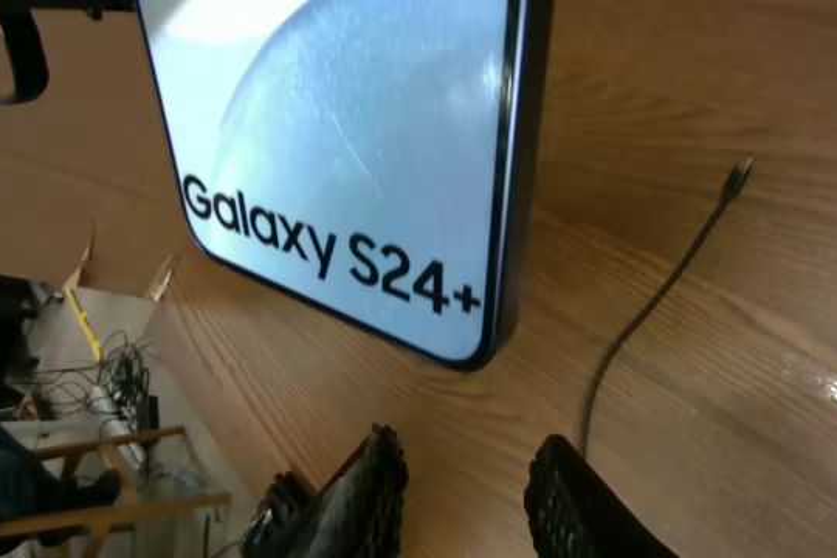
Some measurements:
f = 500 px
<question>Fingertips: closer than 22 centimeters to the charger at pixel (737, 180)?
A. Yes B. No</question>
<answer>B. No</answer>
